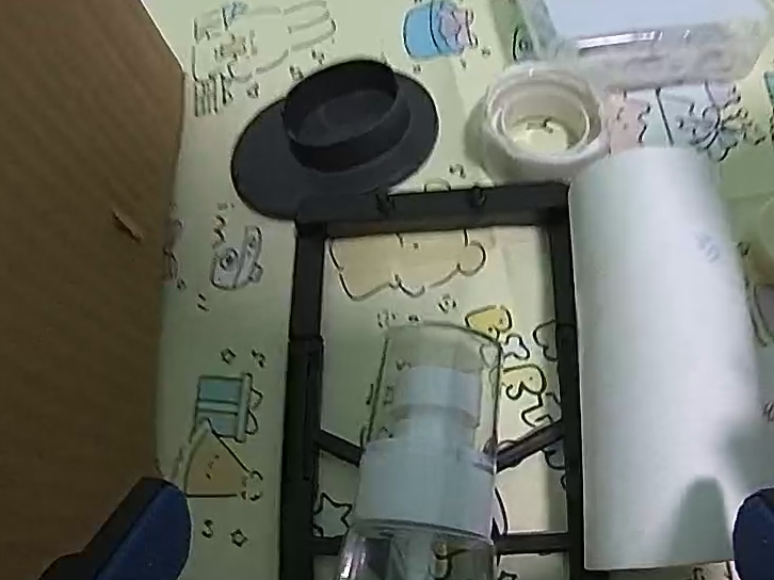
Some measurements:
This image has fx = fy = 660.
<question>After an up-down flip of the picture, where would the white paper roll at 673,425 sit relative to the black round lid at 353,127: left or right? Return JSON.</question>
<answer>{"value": "right"}</answer>
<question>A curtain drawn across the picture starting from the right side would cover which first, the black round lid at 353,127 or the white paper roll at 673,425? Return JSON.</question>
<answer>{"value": "the white paper roll"}</answer>
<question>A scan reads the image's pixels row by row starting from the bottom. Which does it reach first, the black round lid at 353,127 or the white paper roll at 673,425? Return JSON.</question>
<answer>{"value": "the white paper roll"}</answer>
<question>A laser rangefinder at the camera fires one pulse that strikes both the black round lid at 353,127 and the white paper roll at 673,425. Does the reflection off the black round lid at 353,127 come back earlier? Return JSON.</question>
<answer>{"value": "no"}</answer>
